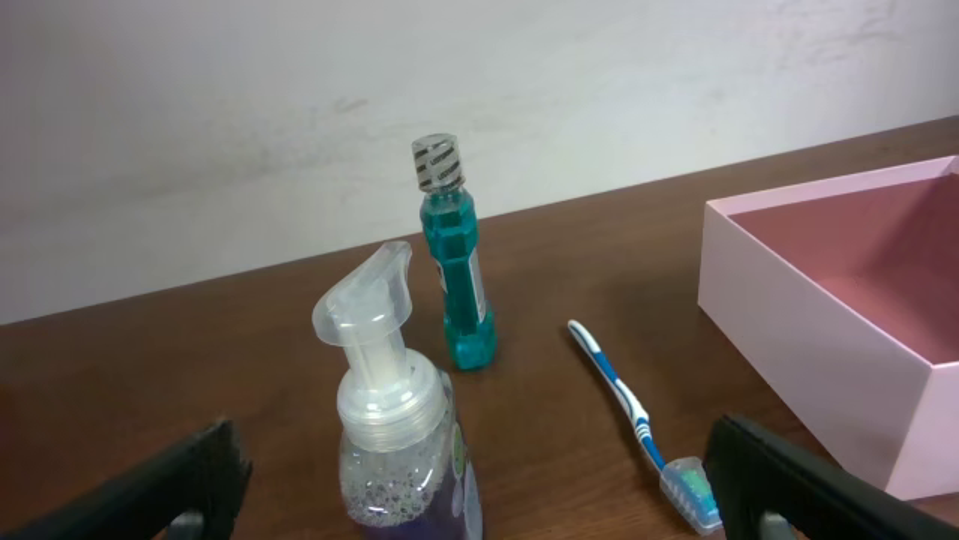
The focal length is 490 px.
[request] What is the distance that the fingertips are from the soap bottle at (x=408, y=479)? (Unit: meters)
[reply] I'd put it at 0.093 meters.
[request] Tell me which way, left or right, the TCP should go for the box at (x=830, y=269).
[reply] The answer is right.
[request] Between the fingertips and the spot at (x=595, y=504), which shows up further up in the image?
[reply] The fingertips are further up in the image.
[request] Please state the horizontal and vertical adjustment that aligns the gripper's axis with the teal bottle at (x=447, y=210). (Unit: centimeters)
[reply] In the end effector's frame, pointing the fingers straight at the teal bottle at (x=447, y=210) calls for a shift of 2.2 centimeters to the left and 3.5 centimeters down.
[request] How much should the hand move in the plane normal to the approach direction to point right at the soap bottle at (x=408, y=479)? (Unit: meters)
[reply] It's 0.026 meters to the left and 0.072 meters down.
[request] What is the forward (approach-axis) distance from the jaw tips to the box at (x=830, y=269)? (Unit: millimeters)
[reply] Close to 294 millimeters.
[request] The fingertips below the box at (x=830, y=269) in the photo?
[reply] Yes.
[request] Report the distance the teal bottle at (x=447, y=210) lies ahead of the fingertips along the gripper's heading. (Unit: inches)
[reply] The teal bottle at (x=447, y=210): 9.4 inches.
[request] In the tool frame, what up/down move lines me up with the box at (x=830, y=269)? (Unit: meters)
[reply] In gripper coordinates, the vertical correction needed to align with the box at (x=830, y=269) is 0.105 meters down.
